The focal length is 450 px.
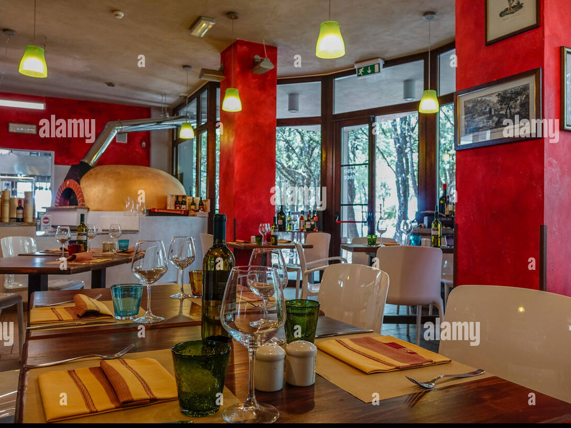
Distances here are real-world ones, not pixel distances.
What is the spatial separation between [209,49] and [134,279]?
10.3 ft

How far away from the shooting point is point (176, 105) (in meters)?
9.04

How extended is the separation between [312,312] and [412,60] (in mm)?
5628

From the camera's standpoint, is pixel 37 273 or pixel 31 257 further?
pixel 31 257

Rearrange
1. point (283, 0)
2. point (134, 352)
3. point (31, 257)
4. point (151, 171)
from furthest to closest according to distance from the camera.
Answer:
point (151, 171) > point (283, 0) > point (31, 257) > point (134, 352)

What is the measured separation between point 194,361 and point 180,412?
91 millimetres

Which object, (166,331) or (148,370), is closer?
(148,370)

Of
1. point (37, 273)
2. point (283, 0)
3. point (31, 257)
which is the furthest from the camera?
point (283, 0)

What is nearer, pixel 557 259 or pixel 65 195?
pixel 557 259

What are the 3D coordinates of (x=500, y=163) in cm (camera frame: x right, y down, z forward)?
(130, -30, 270)

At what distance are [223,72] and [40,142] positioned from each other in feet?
14.8

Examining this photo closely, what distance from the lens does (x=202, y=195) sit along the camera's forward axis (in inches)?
314

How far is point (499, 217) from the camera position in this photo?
269 centimetres

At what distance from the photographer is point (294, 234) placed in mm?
6858

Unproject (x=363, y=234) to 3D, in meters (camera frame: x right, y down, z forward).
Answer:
(1.15, 0.31, 6.66)

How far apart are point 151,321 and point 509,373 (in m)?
0.97

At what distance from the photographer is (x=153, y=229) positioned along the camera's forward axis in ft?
19.3

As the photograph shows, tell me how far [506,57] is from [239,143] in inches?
140

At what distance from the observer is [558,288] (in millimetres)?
2473

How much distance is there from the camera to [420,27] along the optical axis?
5.14m

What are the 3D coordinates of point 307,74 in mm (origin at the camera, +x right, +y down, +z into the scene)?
(331, -2091, 6832)

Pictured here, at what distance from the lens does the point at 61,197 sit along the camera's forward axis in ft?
26.7

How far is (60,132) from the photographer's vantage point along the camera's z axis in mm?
8696
